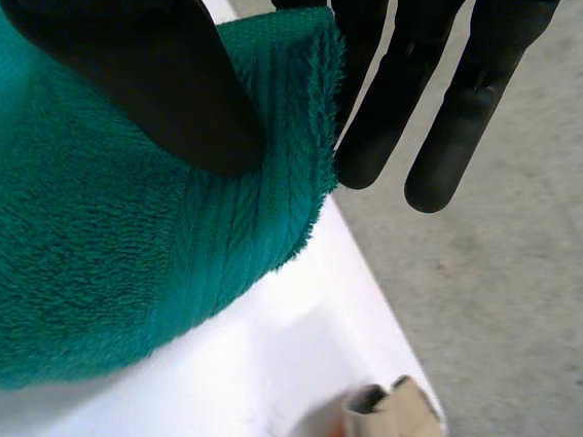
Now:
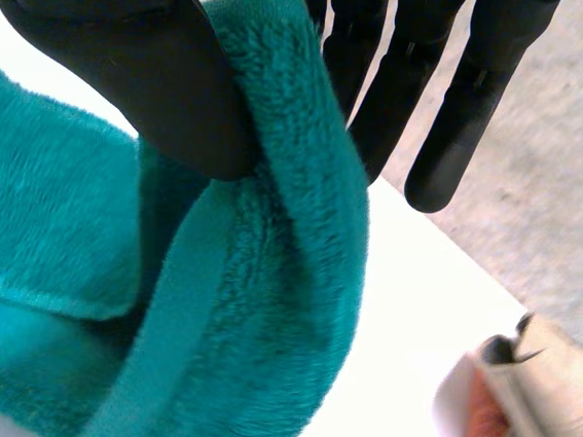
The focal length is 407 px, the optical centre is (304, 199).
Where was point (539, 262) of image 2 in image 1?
[448, 333]
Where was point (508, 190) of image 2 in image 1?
[443, 263]
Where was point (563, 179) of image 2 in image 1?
[492, 269]
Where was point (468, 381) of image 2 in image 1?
[338, 416]
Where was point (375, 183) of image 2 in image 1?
[332, 216]
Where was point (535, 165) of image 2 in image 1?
[472, 249]
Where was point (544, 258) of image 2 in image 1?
[453, 331]
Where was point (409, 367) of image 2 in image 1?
[290, 388]
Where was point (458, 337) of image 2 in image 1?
[346, 376]
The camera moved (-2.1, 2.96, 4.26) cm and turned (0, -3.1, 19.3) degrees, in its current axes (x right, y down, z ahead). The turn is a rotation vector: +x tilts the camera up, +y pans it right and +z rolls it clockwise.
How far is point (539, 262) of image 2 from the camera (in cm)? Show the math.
Match in image 1: (448, 333)
Lens distortion: small
Without the rotation = (448, 333) rotated by (0, 3.1, -19.3) degrees = (510, 276)
Shift in x = 510 - 539 = -29 px
Pixels from centre = 510 - 304 = 206 px
Depth = (focal length * move right - pixels from centre * move ahead) / shift = (407 * (-2.1) - 206 * 4.26) / (-29) = (-854.7 - 877.56) / (-29) = -1732.26 / (-29) = 59.7 cm
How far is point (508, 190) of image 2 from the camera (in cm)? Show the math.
Match in image 1: (443, 263)
Lens distortion: small
Without the rotation = (443, 263) rotated by (0, 3.1, -19.3) degrees = (481, 210)
Shift in x = 481 - 508 = -27 px
Pixels from centre = 481 - 304 = 177 px
Depth = (focal length * move right - pixels from centre * move ahead) / shift = (407 * (-2.1) - 177 * 4.26) / (-27) = (-854.7 - 754.02) / (-27) = -1608.72 / (-27) = 59.6 cm
